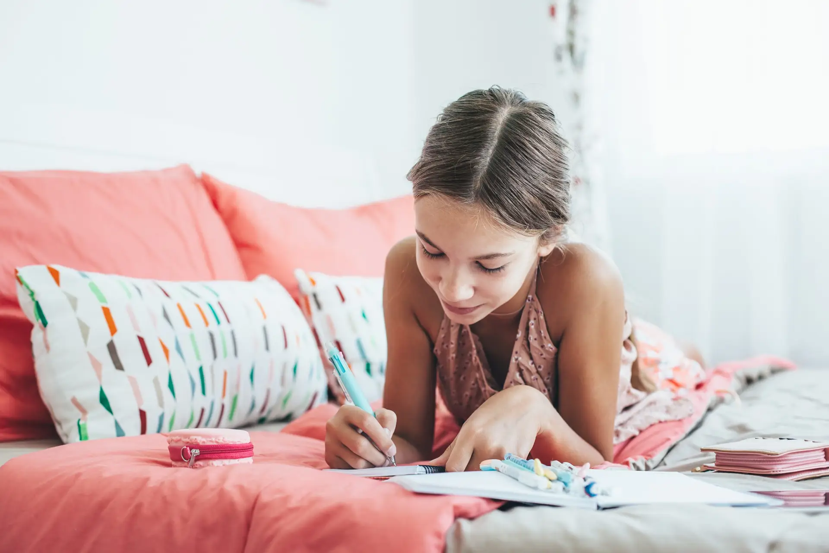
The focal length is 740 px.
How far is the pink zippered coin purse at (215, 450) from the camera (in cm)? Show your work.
Edges: (169, 450), (252, 444)
True size ≈ 10.3 cm
Size in the image = √((252 − 169)² + (450 − 444)²) = 83 px
Depth = focal length × true size / size in the image = 740 × 10.3 / 83 = 91.8 cm
